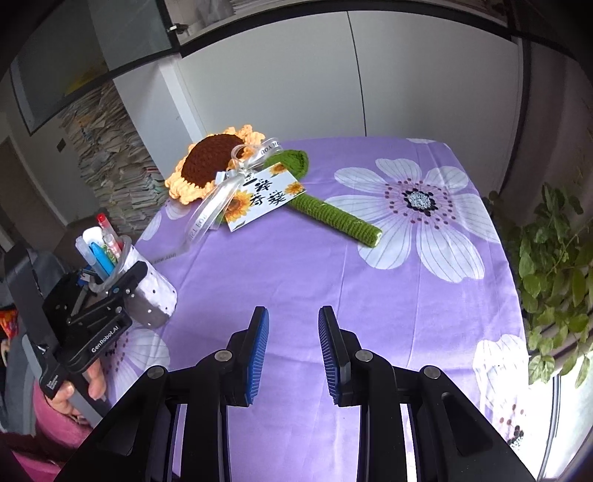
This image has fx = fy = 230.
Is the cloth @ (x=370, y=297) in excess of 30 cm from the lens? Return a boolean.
false
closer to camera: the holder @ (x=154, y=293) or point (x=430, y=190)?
holder @ (x=154, y=293)
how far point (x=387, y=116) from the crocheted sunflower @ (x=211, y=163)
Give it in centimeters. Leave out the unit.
49.6
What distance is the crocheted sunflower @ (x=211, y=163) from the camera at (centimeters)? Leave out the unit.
34.0
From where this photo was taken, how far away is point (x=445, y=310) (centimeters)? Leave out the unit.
17.6
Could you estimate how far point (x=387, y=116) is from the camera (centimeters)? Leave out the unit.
51.9
